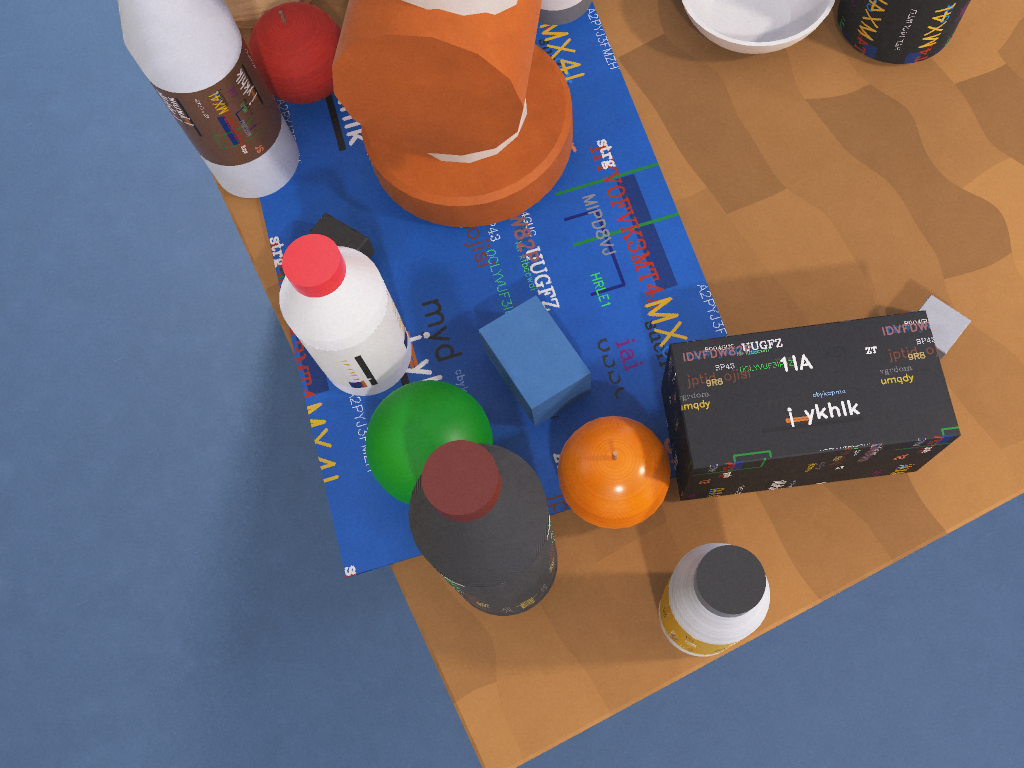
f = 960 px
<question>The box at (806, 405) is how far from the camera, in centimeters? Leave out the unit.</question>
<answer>49.8</answer>
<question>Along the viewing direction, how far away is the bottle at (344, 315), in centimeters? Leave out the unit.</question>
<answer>50.8</answer>
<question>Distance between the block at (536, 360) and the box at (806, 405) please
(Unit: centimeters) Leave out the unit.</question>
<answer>15.4</answer>
